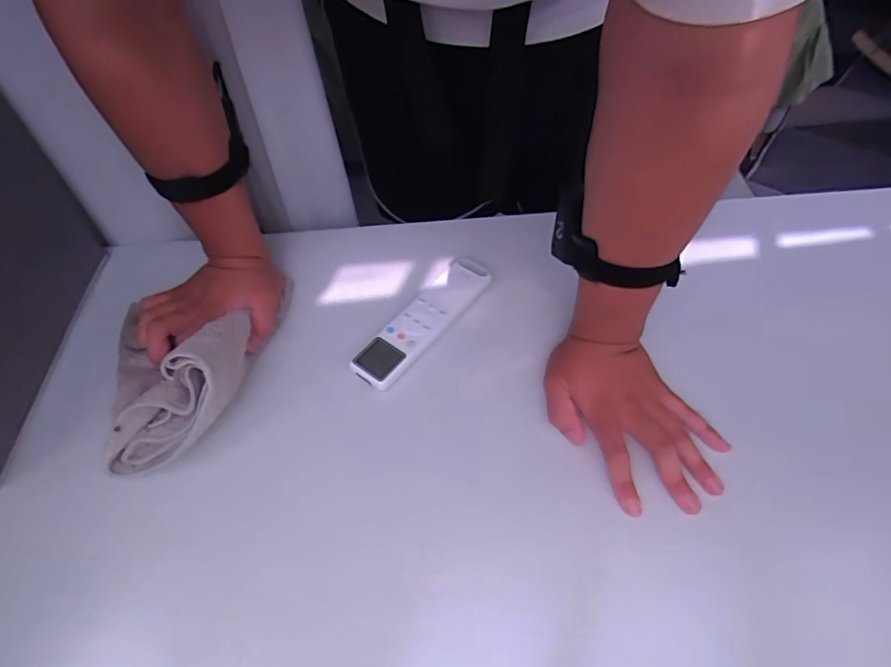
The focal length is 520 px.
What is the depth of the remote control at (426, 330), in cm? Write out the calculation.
Edges: (363, 380), (480, 264)
Real size across the line of sight ~ 16.4 cm
Size in the image = sqrt((480 - 363)**2 + (380 - 264)**2) = 165 px
Distance = focal length * real size / size in the image = 520 * 16.4 / 165 = 51.7 cm
